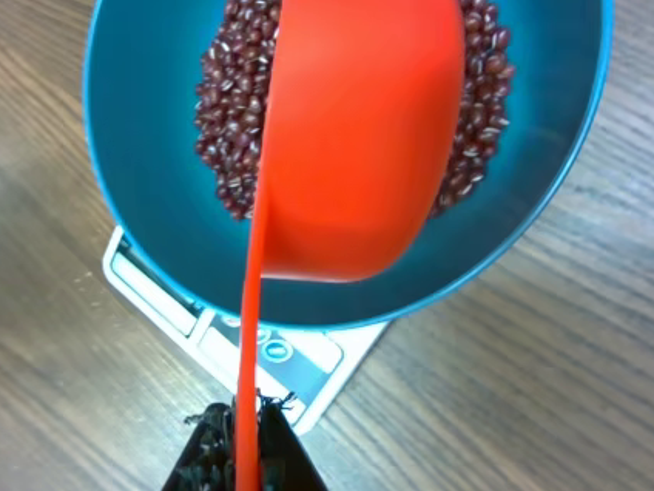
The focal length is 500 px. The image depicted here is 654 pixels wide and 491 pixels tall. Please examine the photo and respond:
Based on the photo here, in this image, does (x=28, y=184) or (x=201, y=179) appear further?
(x=28, y=184)

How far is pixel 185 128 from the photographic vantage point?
0.696 ft

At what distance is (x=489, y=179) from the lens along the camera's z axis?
188mm

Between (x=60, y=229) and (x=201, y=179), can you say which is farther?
(x=60, y=229)

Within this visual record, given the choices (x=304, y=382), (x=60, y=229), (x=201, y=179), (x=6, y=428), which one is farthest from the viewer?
(x=6, y=428)

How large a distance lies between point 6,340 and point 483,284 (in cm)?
31.5

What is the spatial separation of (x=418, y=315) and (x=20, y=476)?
0.30 metres

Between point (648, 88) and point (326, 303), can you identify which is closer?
point (326, 303)

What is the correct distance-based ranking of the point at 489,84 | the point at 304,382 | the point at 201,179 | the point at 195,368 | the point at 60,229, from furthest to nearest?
the point at 60,229
the point at 195,368
the point at 304,382
the point at 201,179
the point at 489,84

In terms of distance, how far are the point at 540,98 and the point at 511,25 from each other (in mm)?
34

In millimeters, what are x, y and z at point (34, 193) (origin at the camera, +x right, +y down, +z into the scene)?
(-199, -35, 316)

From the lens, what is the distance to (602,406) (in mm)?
228

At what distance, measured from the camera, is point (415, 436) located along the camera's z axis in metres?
0.25

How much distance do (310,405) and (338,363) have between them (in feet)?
0.09

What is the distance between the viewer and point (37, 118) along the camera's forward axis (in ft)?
1.03

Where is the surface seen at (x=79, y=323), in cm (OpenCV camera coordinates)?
(-16.2, 5.1, 30.8)

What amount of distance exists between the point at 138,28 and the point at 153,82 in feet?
0.07

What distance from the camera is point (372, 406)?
255 millimetres

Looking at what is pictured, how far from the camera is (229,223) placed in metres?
0.21

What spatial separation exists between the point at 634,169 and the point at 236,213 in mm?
163

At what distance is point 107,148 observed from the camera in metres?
0.18

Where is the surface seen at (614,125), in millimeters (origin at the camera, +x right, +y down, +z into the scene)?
(117, -49, 223)

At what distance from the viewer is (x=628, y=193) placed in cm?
22.2
